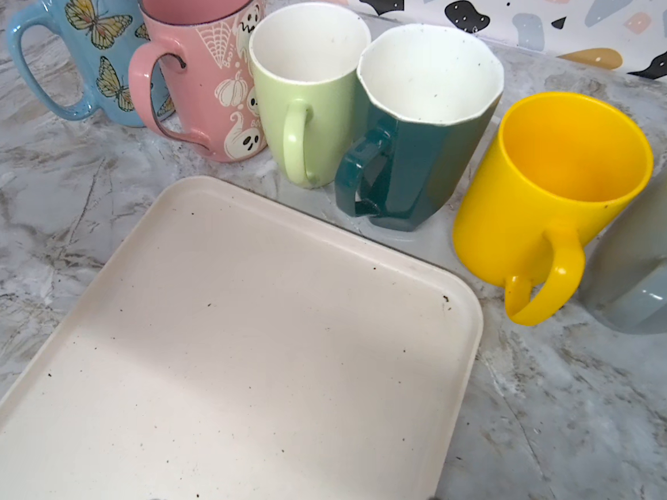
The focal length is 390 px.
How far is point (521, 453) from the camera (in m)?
0.241
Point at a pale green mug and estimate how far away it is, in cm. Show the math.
Position in the image: (308, 41)
Edges: (285, 174), (316, 2)
Size in the image = √((316 - 285)² + (174 - 2)²) = 175 px
True size ≈ 12.6 cm
Distance = focal length × true size / size in the image = 390 × 12.6 / 175 = 28.1 cm
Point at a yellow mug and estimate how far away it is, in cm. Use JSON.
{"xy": [565, 168], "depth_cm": 25.9}
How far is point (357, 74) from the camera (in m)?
0.229
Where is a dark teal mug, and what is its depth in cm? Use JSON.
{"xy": [427, 70], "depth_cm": 25.7}
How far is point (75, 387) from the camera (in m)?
0.271
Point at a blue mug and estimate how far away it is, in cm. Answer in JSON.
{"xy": [86, 8], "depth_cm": 28.7}
